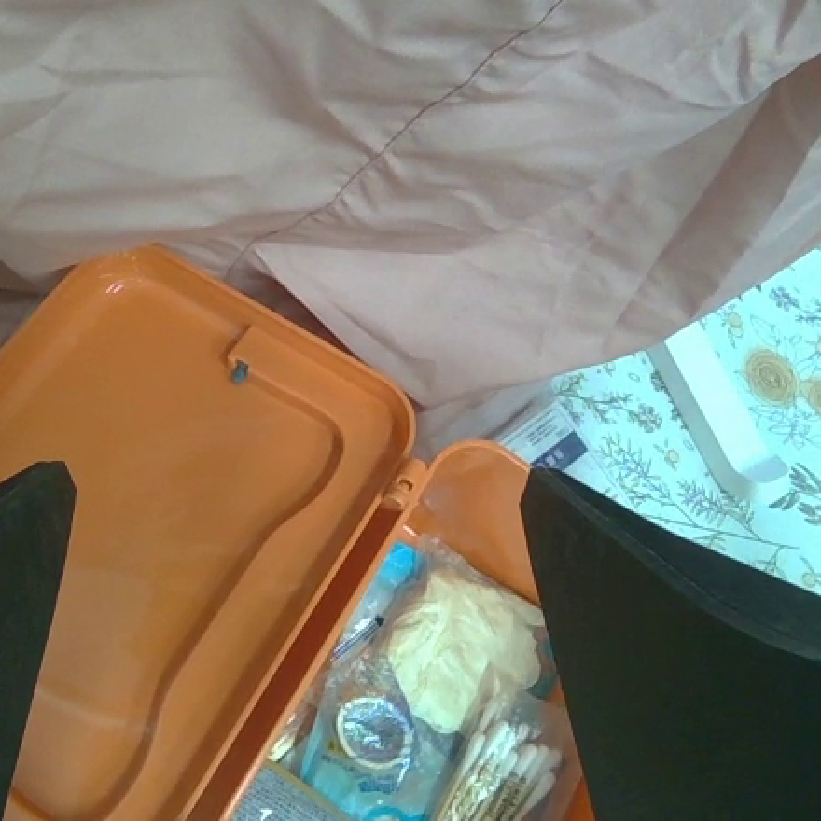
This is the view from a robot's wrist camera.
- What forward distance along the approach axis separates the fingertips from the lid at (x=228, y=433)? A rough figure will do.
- Roughly 11 centimetres.
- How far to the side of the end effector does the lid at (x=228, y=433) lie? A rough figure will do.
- From here, 3 centimetres to the left.
